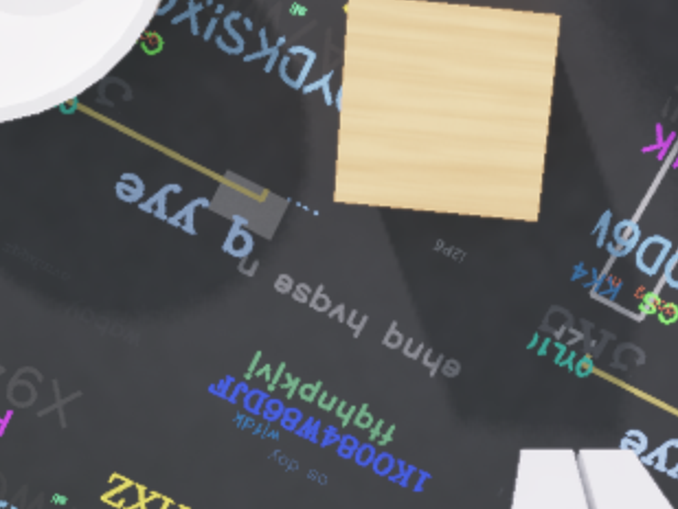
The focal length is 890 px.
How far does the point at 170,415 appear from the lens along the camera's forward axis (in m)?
0.261

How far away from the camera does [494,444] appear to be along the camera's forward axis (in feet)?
0.813

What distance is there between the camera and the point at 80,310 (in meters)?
0.257

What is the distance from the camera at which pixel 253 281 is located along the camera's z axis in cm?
24.7

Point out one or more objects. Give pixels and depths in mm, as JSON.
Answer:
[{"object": "block", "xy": [444, 106], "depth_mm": 184}]
